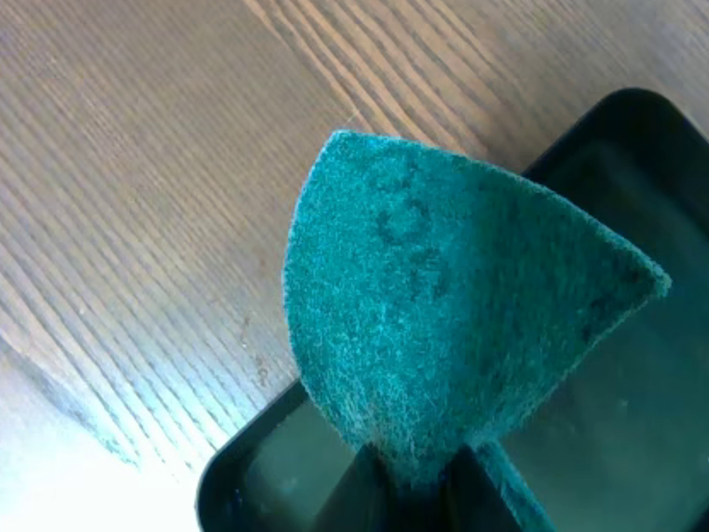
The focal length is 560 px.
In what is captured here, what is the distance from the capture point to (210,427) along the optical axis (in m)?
0.25

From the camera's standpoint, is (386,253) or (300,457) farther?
(300,457)

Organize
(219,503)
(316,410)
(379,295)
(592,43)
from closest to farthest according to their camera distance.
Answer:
(379,295)
(219,503)
(316,410)
(592,43)

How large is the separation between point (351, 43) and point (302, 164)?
0.07 m

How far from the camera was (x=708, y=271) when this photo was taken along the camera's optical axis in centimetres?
26.4

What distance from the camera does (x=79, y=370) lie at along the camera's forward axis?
0.26 meters

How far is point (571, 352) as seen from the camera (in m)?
0.09

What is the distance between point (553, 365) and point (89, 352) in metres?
0.23

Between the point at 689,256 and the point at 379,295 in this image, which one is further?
the point at 689,256

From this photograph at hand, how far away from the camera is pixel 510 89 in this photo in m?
0.28

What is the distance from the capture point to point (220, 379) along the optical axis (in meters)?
0.26

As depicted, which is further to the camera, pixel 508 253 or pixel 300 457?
pixel 300 457

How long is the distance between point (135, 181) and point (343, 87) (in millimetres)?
109

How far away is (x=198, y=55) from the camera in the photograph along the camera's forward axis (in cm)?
28.3

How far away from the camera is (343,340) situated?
9.2 cm

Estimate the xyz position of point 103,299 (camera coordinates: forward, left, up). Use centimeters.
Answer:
(26.2, 11.2, -1.5)

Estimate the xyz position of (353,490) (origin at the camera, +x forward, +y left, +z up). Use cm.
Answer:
(7.4, 0.0, -3.0)

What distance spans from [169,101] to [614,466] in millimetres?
275

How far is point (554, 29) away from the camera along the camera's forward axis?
287mm

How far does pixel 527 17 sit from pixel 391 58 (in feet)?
0.26

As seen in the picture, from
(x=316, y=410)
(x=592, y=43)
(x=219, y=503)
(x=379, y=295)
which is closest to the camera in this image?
(x=379, y=295)

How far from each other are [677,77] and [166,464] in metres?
0.32

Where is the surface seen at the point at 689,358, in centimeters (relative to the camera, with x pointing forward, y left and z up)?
(25.7, -16.6, -4.6)
